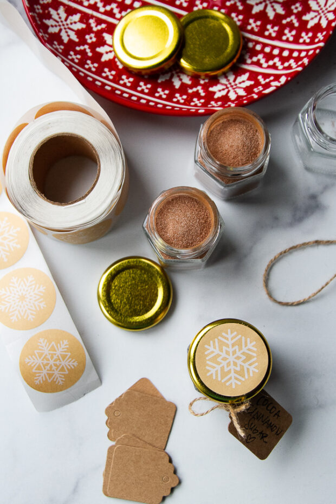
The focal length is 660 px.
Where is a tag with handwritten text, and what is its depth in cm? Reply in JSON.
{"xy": [262, 425], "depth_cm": 36.5}
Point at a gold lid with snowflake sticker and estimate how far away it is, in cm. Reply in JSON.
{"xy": [229, 361], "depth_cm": 34.8}
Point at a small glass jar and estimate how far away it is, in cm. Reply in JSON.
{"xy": [241, 169], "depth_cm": 35.0}
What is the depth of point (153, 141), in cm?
38.7
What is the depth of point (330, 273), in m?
0.382
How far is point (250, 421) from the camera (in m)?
0.364
